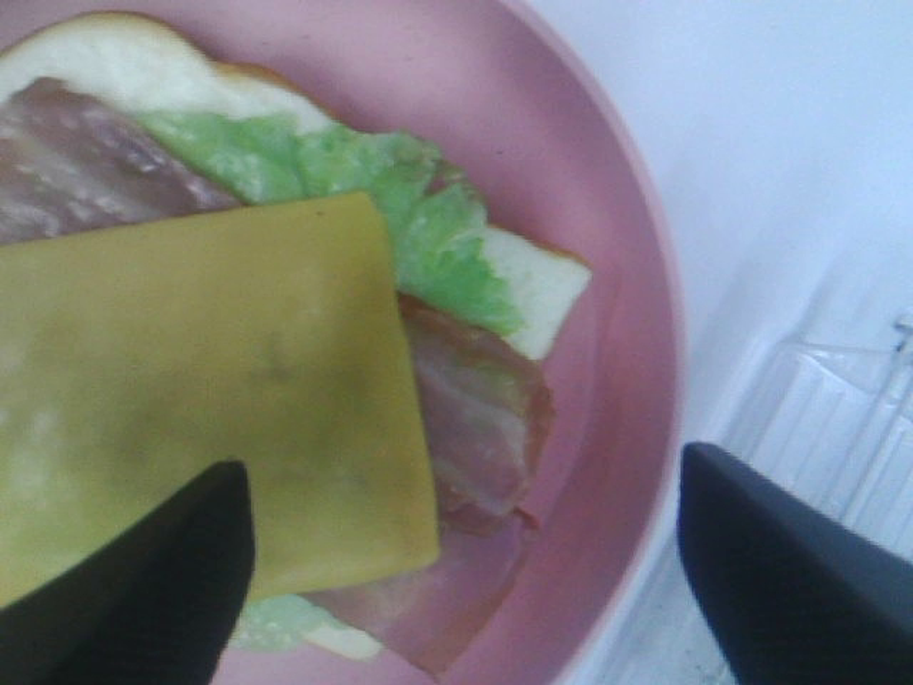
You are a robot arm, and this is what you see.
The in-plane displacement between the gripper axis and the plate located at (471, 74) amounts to 0 centimetres to the right and 7 centimetres up.
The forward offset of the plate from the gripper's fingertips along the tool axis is 8 centimetres.
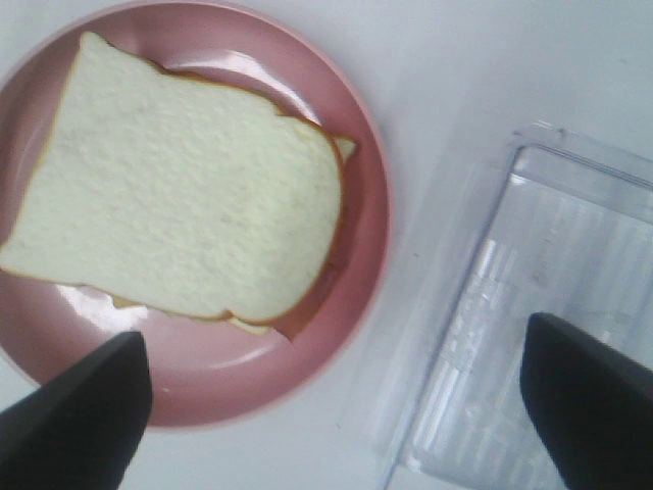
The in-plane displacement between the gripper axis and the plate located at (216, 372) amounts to 6 centimetres to the left and 9 centimetres down.
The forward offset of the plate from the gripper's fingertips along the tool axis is 12 centimetres.
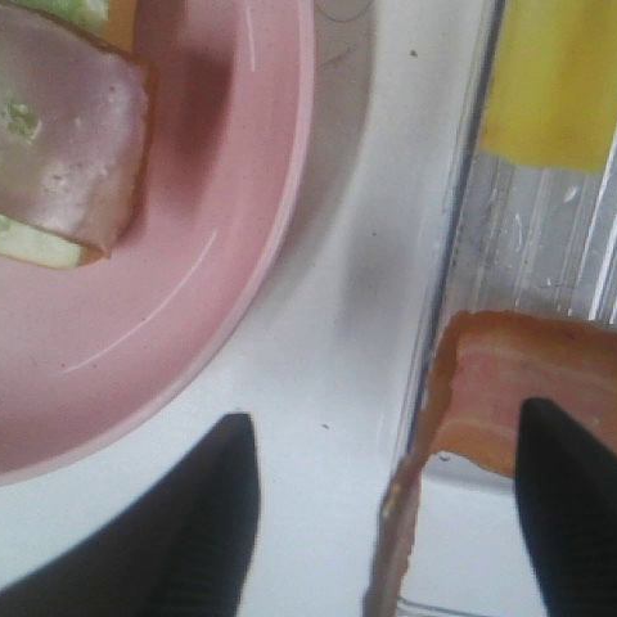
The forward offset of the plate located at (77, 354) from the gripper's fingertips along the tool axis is 6 centimetres.
